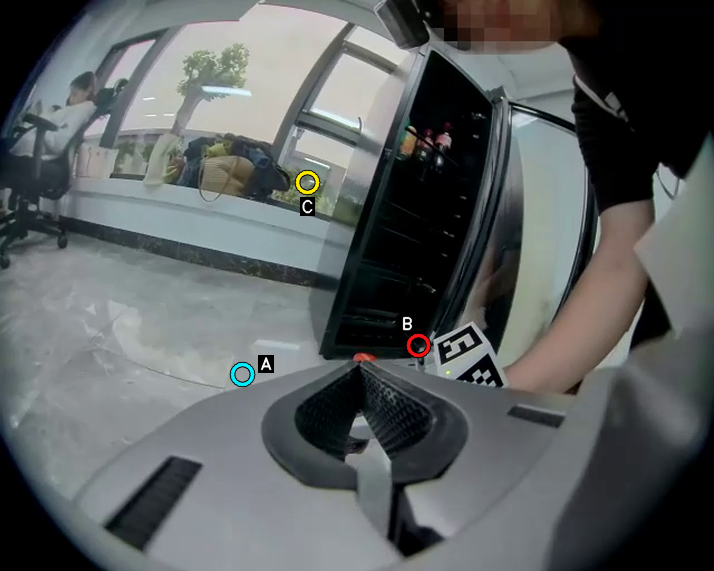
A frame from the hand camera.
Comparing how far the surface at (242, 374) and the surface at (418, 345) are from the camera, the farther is the surface at (418, 345).
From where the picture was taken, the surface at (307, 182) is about 103.7 cm away.
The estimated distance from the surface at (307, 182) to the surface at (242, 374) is 116.0 cm.
